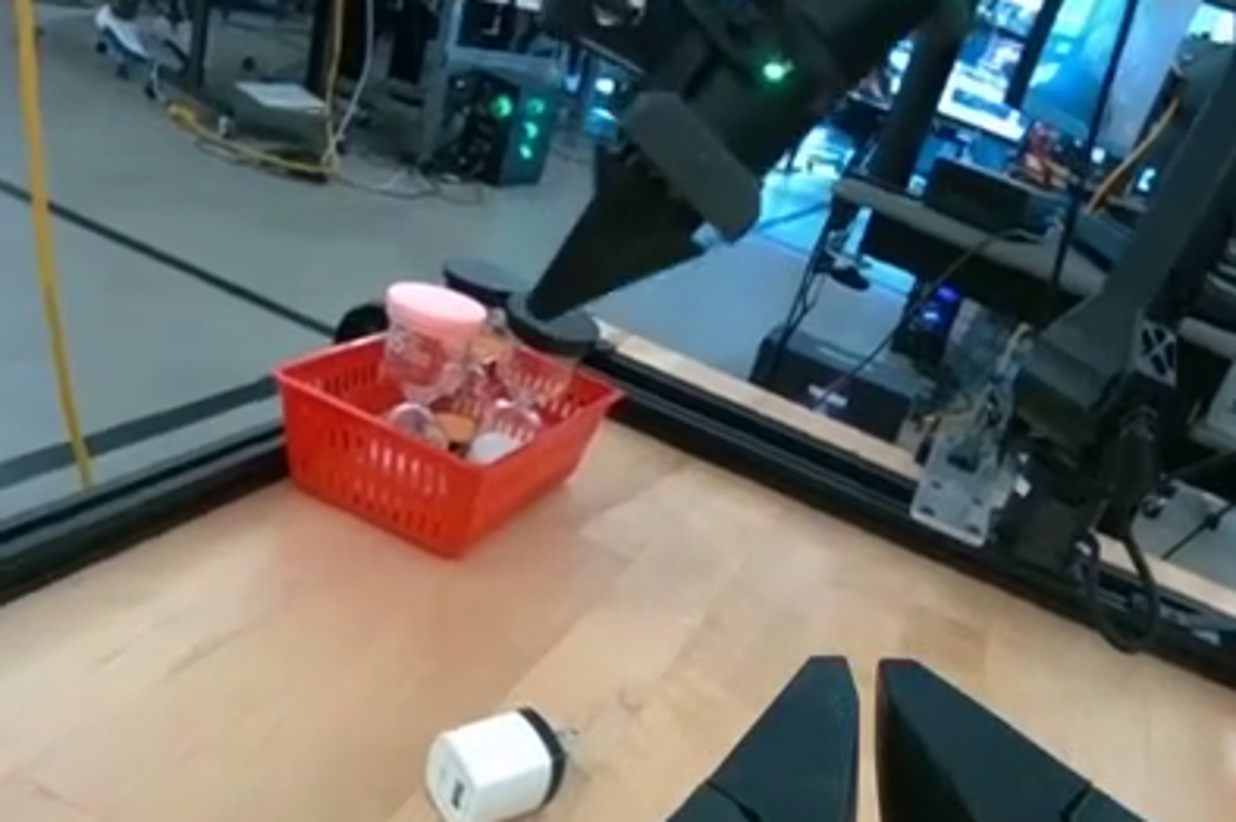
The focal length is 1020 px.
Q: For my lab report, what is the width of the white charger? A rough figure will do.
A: 31 mm
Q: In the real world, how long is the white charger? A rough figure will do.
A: 46 mm
